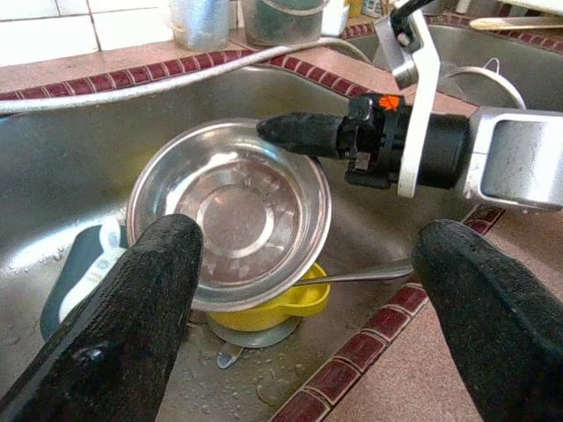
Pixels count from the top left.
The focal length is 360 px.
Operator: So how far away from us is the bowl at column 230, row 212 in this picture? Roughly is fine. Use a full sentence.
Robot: By my estimate, the bowl at column 230, row 212 is 27 cm from the camera.
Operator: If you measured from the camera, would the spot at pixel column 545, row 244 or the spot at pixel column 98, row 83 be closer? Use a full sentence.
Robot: Looking at the spot at pixel column 545, row 244 and the spot at pixel column 98, row 83, the camera sits closer to the spot at pixel column 545, row 244.
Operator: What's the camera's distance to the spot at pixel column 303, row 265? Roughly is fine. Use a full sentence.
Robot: Along the camera's viewing axis, the spot at pixel column 303, row 265 is 23 cm out.
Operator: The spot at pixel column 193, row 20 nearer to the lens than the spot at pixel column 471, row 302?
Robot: No
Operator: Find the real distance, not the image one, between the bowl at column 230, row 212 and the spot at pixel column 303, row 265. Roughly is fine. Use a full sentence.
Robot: The estimated distance from the spot at pixel column 303, row 265 to the bowl at column 230, row 212 is 8 cm.
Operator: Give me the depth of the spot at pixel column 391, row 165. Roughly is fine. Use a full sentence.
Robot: Looking through the camera, the spot at pixel column 391, row 165 is about 22 cm away.
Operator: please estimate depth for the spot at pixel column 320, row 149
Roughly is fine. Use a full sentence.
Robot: By my estimate, the spot at pixel column 320, row 149 is 23 cm from the camera.
